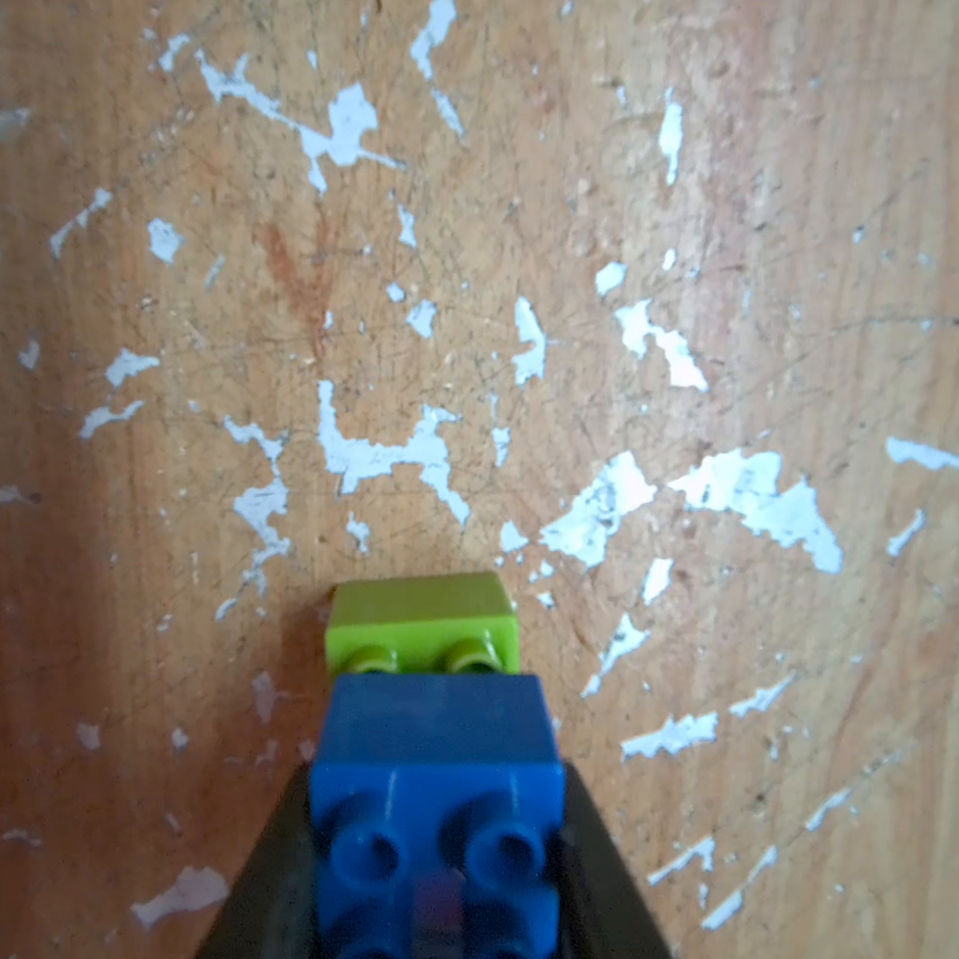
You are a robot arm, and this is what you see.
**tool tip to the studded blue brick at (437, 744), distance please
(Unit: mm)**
22 mm

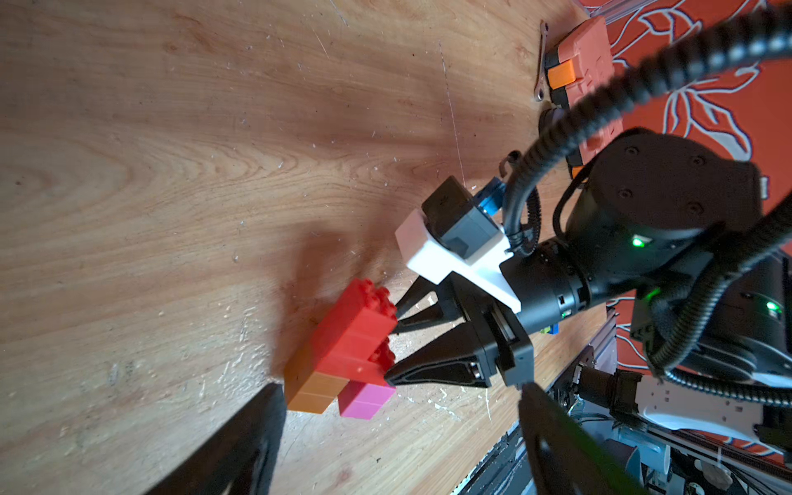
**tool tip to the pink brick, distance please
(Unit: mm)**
148 mm

